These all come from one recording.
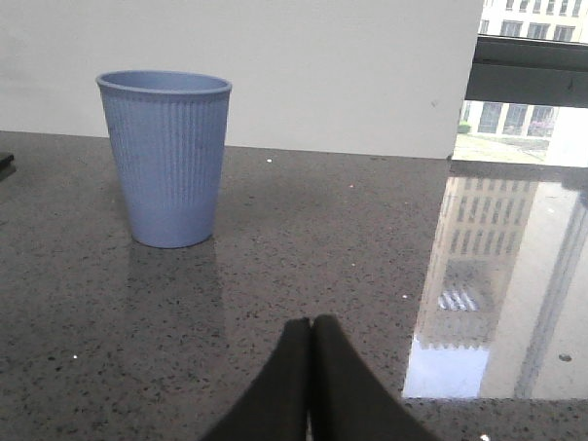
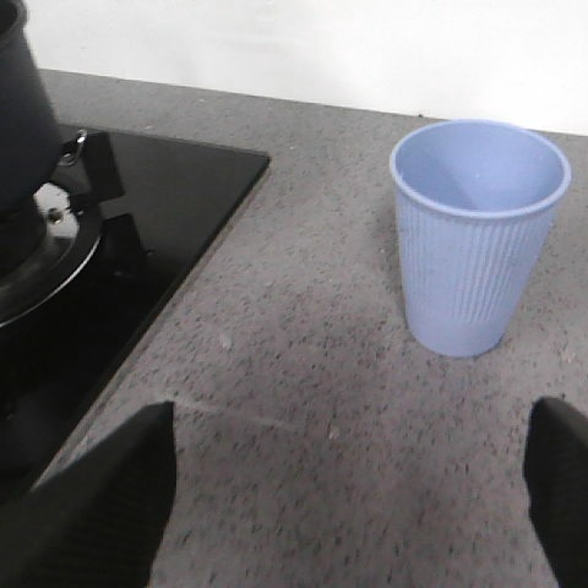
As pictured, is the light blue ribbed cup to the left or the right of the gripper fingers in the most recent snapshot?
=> right
